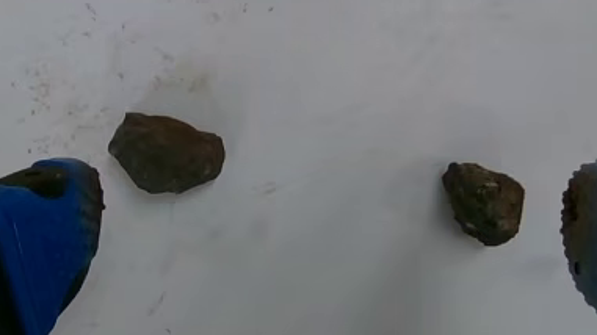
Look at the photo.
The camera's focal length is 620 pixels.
To get to the smaller mineral located at [484, 202] in this view, which way must the larger mineral located at [168, 151] slide, left or right?
right
Up or down: where is the smaller mineral located at [484, 202] in the image relative to the larger mineral located at [168, 151]?
down
Is the smaller mineral located at [484, 202] too wide for a parallel gripper with a 9.3mm stroke? Yes or no?
yes
